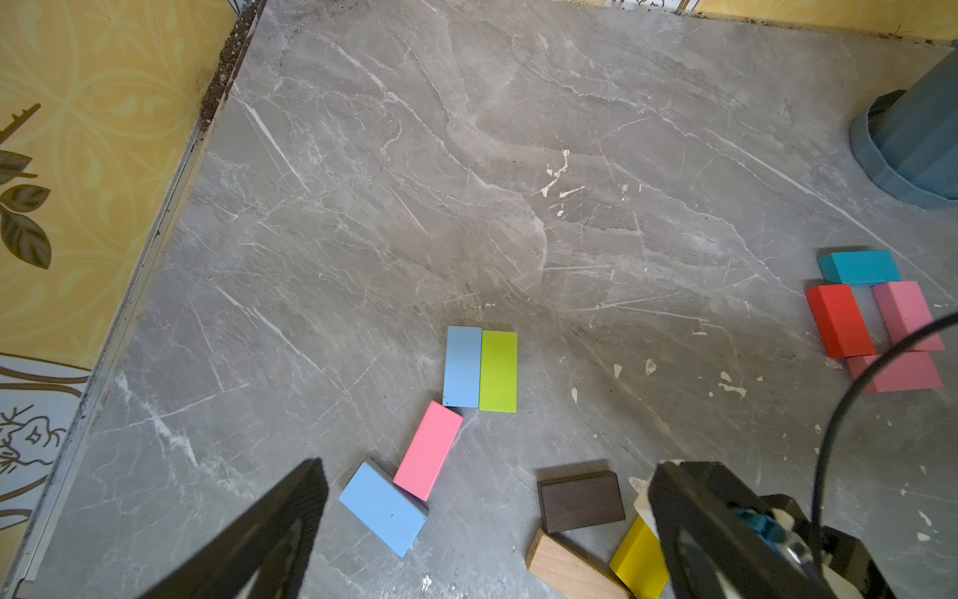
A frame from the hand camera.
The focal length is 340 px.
Question: When the pink block at <430, 446> is pulled away from the red block at <846, 338>, which side of the pink block at <430, 446> goes last, right or left?
Answer: right

Question: If the red block at <846, 338> were knocked straight sideways toward the closer of the photo's left and right edges, which edge would it head for, left or right?
Answer: right

Question: Measuring distance in pixels from the image's bottom edge, which of the pink block at <430, 446> or the red block at <846, 338> is closer?
Answer: the pink block

Question: If the photo is rotated 90 degrees clockwise, which ends up farther right: the pink block at <430, 446> or the lime-green block at <500, 344>?
Answer: the lime-green block

Question: If the photo were flipped upside down, which of the lime-green block at <500, 344> or the light blue block at <380, 504> would end up nearer the bottom edge?
Answer: the lime-green block

